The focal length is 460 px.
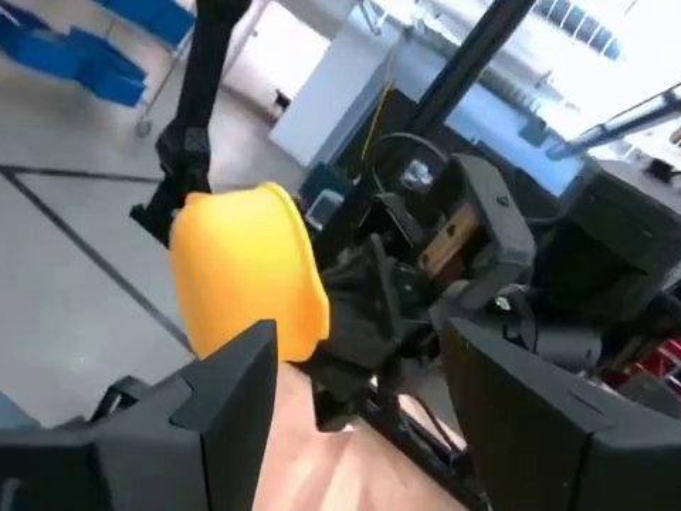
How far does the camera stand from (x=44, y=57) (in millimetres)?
2680

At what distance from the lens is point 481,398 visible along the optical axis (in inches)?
3.44

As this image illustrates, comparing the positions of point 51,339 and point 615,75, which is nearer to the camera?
point 51,339

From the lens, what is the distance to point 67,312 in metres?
1.609

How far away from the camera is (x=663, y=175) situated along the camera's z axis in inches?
8.65

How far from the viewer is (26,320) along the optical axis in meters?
1.455

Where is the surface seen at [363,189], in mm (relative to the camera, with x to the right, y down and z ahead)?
(29, -84, 596)

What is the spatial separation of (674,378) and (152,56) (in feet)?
16.427

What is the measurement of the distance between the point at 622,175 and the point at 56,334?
5.590ft

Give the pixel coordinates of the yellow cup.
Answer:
(248, 273)

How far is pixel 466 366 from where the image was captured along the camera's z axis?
9.4 centimetres

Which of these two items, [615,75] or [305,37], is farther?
[305,37]

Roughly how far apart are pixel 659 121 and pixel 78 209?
3.443 meters

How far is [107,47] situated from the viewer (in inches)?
127.38

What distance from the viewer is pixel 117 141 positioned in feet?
10.949

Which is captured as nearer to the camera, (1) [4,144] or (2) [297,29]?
(1) [4,144]

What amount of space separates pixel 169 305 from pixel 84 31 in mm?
2345

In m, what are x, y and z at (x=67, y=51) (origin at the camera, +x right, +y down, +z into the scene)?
(-1.703, -1.268, 2.766)
